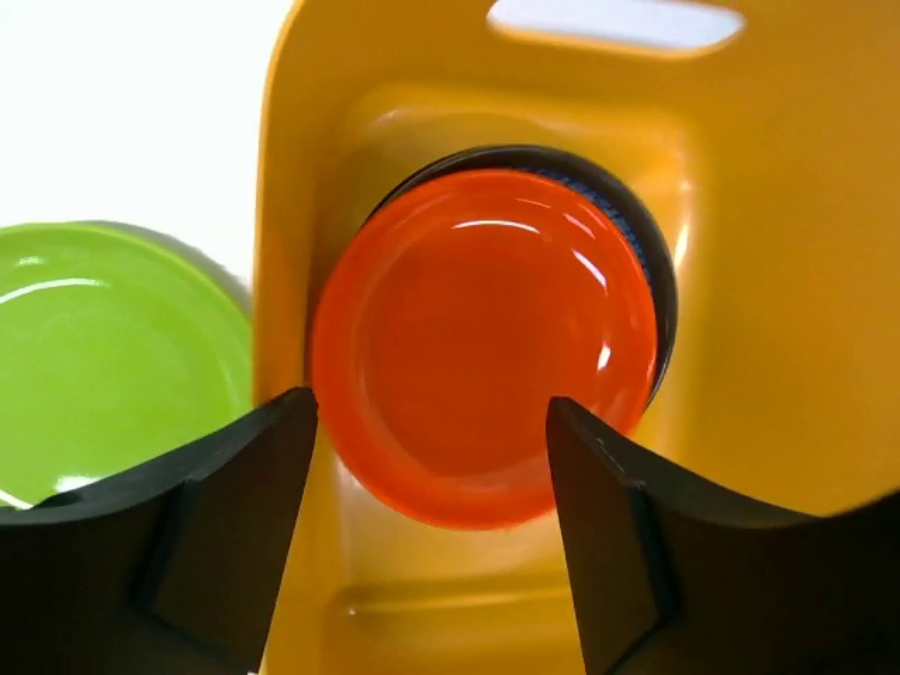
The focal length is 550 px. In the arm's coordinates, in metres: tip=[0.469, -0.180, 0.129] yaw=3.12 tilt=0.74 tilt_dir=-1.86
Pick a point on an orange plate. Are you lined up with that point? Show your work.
Orange plate: pixel (488, 296)
Spot straight below the gripper: (392, 354)
Offset right in the picture ≈ 0.040 m
Offset up in the picture ≈ 0.022 m
Picture right, in the arm's axes = (cos(yaw), sin(yaw)) = (cos(3.12), sin(3.12)) = (-1.000, 0.022)
Picture up, in the arm's axes = (-sin(yaw), cos(yaw)) = (-0.022, -1.000)
Move = offset right × picture right + offset up × picture up = 0.040 × (-1.000, 0.022) + 0.022 × (-0.022, -1.000) = (-0.040, -0.021) m
Target = tip + move = (0.469, -0.180) + (-0.040, -0.021) = (0.429, -0.201) m
Distance to move = √((-0.040)² + (-0.021)²) = 0.045 m
Lined up (within 0.02 m)? 0.045 ≥ 0.02, so no
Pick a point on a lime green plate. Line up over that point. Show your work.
Lime green plate: pixel (127, 345)
Spot straight below the gripper: (392, 354)
Offset right in the picture ≈ -0.106 m
Offset up in the picture ≈ 0.002 m
Picture right, in the arm's axes = (cos(yaw), sin(yaw)) = (cos(3.12), sin(3.12)) = (-1.000, 0.022)
Picture up, in the arm's axes = (-sin(yaw), cos(yaw)) = (-0.022, -1.000)
Move = offset right × picture right + offset up × picture up = -0.106 × (-1.000, 0.022) + 0.002 × (-0.022, -1.000) = (0.106, -0.004) m
Target = tip + move = (0.469, -0.180) + (0.106, -0.004) = (0.575, -0.184) m
Distance to move = √(0.106² + (-0.004)²) = 0.106 m
Lined up already (within 0.02 m)? 0.106 ≥ 0.02, so no
